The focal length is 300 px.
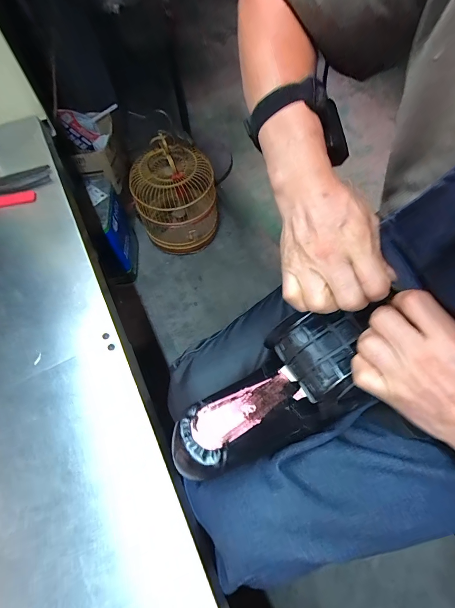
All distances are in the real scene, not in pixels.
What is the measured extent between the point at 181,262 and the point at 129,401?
105.8 cm

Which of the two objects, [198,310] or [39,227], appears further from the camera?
[198,310]

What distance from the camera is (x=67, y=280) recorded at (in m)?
0.486

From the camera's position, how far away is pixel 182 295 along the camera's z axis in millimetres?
1338

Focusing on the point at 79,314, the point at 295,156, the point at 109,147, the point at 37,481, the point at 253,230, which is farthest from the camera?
the point at 253,230

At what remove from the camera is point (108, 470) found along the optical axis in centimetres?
36.1

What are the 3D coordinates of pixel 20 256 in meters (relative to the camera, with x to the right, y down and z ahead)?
(-0.346, -0.080, 0.501)

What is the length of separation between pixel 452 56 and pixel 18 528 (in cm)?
56.7

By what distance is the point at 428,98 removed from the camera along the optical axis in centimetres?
20.2

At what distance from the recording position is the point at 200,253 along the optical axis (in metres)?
1.415

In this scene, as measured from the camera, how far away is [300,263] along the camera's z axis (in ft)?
0.871

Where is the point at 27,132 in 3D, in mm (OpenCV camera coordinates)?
(-442, -378, 660)

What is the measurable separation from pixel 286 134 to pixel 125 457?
1.319 ft

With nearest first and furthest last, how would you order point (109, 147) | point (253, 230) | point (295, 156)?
1. point (295, 156)
2. point (109, 147)
3. point (253, 230)

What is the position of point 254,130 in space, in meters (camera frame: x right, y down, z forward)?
(0.028, -0.176, 0.303)

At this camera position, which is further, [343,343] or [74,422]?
[74,422]

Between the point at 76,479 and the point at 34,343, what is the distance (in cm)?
19.8

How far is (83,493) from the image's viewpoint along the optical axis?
34.8cm

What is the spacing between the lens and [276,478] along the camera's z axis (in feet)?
0.948

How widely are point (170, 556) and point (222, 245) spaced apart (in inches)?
48.27

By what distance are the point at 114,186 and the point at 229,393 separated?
119.8 cm

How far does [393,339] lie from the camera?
0.756 ft
